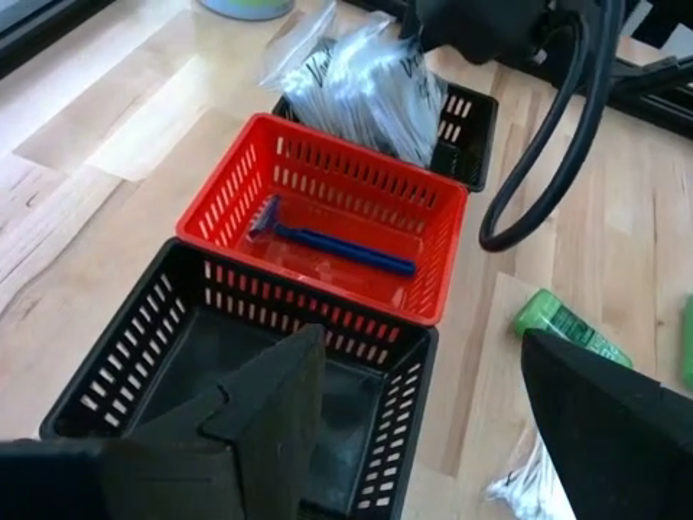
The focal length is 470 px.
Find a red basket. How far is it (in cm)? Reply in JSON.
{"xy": [205, 217], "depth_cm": 27.2}
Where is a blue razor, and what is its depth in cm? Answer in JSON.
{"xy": [335, 247], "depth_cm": 32.5}
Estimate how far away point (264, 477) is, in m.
0.069
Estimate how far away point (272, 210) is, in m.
0.322
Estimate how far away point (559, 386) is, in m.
0.088
